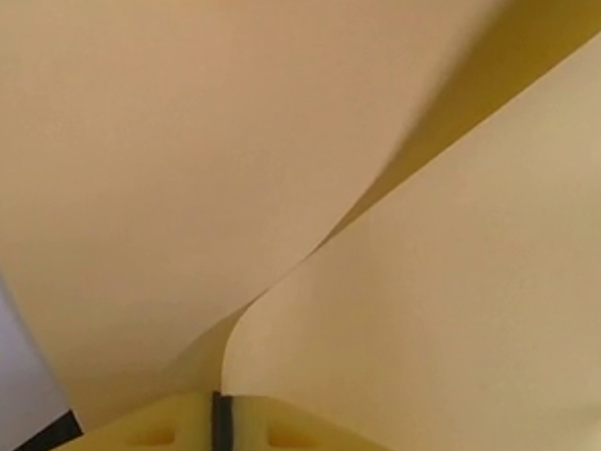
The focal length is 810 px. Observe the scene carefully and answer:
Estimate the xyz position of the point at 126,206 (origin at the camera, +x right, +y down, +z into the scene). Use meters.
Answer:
(-0.021, -0.002, 0.096)

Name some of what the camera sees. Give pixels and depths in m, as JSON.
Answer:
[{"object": "paper", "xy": [94, 59], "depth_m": 0.095}]

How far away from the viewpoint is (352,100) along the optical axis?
0.103 meters

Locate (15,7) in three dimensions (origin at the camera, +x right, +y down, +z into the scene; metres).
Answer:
(-0.035, -0.026, 0.092)

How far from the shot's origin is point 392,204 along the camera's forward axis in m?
0.104

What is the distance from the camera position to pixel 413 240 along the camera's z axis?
0.344ft

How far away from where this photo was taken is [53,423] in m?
0.094

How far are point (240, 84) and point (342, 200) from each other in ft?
0.064

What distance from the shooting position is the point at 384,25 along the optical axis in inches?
4.09

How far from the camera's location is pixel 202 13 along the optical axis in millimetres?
98

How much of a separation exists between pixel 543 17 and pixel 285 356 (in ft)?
0.186

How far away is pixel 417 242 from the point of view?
0.345ft

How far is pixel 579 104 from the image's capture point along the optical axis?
11.1 centimetres

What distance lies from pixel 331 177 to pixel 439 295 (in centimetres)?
2.0

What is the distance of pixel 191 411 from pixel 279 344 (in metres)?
0.017
